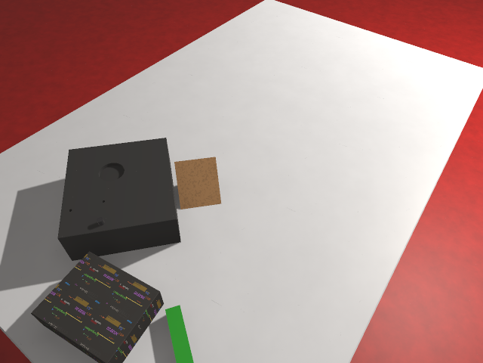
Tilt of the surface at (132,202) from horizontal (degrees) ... 0
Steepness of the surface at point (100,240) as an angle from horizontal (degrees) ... 90
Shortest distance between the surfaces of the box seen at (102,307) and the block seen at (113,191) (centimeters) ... 1.6
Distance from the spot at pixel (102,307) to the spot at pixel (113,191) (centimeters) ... 18.2
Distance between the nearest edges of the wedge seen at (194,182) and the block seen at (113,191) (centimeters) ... 0.7
